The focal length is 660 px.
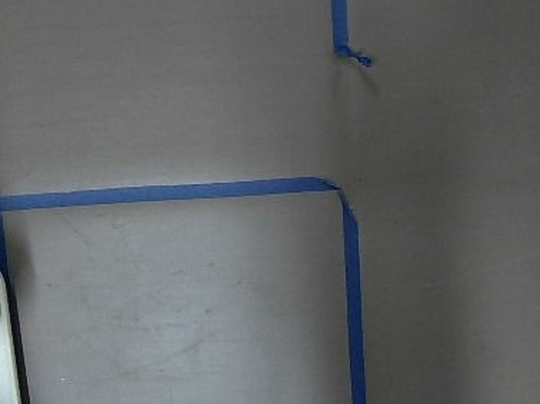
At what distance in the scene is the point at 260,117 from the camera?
1.450 feet

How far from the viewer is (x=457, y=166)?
1.451ft

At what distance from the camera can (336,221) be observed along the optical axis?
1.467 feet

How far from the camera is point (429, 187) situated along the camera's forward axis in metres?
0.444

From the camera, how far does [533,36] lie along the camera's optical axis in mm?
433

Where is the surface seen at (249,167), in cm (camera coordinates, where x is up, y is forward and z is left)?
(2.3, 44.5, 1.4)

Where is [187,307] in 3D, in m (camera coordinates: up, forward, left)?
(-0.073, 0.455, 0.057)

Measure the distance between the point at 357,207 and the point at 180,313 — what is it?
0.464ft

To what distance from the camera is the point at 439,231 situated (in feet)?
1.465

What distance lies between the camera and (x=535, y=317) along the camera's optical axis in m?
0.450

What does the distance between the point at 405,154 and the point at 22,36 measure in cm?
26.3

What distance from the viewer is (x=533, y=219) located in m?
0.444

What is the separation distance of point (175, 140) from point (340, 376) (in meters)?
0.198

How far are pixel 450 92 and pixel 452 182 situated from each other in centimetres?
5.9

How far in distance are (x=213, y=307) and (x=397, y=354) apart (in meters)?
0.132

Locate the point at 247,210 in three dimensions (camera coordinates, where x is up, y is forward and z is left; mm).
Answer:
(-6, 448, 15)

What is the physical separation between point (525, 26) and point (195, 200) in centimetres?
24.5

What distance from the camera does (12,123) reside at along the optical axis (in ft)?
1.464
